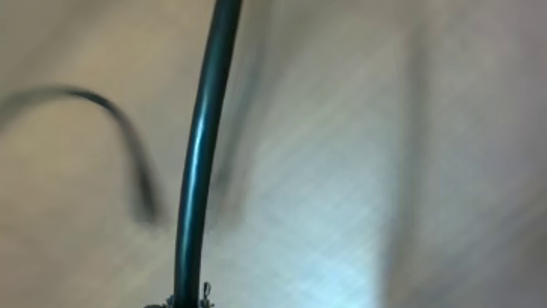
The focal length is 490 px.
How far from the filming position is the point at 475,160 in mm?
244

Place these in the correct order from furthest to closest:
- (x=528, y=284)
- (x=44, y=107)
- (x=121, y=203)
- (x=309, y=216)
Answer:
(x=44, y=107) → (x=121, y=203) → (x=309, y=216) → (x=528, y=284)

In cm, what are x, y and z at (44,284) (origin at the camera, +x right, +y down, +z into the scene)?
(-15.0, 8.6, 30.3)

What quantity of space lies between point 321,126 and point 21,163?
8.29 inches

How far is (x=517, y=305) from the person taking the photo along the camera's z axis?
0.754 feet

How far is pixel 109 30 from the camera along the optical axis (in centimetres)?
31.8

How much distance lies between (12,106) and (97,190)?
0.100 m

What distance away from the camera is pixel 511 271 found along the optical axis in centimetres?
23.3

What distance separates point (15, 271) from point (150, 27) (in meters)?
0.188

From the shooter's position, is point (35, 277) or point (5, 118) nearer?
point (35, 277)

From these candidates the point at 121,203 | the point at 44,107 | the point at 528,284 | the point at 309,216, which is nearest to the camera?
the point at 528,284

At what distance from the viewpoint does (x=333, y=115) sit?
0.266 meters

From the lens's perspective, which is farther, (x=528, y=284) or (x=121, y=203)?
(x=121, y=203)

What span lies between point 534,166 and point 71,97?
0.268m

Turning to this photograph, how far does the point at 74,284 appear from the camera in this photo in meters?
0.296

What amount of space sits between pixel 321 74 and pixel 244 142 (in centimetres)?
5.6

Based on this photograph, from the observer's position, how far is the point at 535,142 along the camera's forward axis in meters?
0.238

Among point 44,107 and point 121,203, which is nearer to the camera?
point 121,203

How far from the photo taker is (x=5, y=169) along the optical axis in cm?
32.8

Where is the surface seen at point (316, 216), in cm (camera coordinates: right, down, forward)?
(2.1, 3.2, 26.0)

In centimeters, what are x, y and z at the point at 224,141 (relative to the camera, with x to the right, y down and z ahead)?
(-2.9, -0.7, 28.1)

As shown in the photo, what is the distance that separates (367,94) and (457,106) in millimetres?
41

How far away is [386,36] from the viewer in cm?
26.4
